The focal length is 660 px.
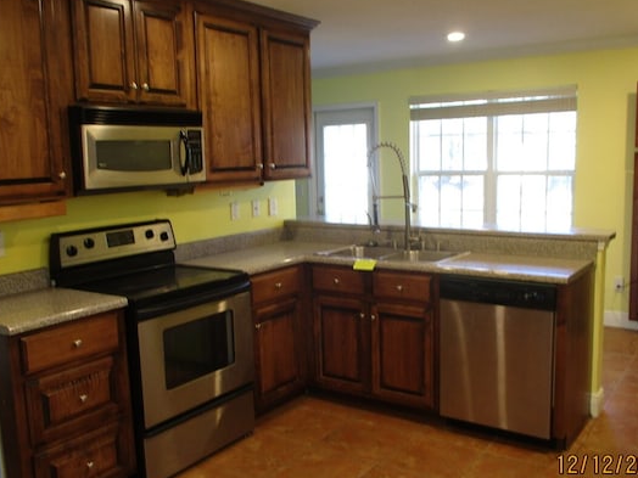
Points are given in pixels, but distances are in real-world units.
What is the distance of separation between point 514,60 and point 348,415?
3.42 m

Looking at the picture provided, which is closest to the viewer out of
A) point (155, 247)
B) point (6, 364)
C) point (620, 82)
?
point (6, 364)

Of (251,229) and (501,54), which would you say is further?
(501,54)

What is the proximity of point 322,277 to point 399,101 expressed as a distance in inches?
116

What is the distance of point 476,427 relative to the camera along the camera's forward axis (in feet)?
11.1

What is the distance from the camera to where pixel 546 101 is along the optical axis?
5401mm

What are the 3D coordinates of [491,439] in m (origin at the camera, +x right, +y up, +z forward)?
(0.87, -1.02, 3.30)

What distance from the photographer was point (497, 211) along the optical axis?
19.2 feet

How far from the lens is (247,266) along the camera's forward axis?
346cm

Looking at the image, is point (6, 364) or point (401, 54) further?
point (401, 54)

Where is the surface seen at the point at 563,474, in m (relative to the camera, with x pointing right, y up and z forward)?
(1.10, -1.06, 2.92)

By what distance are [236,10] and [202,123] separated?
0.71 m

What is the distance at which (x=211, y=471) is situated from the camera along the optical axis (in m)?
3.05

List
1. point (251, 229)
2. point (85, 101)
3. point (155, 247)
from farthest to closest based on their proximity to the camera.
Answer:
point (251, 229) → point (155, 247) → point (85, 101)

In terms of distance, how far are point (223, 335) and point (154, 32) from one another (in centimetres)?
150

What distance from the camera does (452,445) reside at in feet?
10.6

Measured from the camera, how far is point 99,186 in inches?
115

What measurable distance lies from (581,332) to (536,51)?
9.55ft

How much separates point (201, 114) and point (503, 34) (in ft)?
8.31

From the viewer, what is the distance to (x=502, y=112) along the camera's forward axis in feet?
18.5

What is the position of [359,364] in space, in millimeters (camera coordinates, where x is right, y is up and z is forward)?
(229, -704, 3680)

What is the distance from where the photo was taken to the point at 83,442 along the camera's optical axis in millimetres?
2670

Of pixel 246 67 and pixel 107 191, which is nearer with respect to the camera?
pixel 107 191
